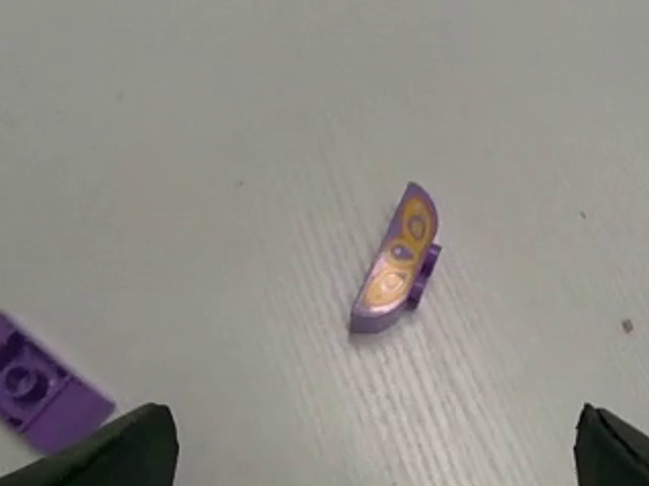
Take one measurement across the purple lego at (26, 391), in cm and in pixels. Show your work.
Real size ≈ 3.2 cm
Opposite edges: (3, 420), (55, 358)
Size in pixels = √((55 - 3)² + (420 - 358)²) = 81 px
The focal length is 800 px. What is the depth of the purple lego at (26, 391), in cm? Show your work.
Depth = focal length × real size / size in pixels = 800 × 3.2 / 81 = 31.6 cm
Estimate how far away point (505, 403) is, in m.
0.351
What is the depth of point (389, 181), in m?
0.369
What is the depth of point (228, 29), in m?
0.379
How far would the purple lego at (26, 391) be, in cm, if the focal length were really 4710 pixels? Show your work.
Depth = focal length × real size / size in pixels = 4710 × 3.2 / 81 = 186.1 cm
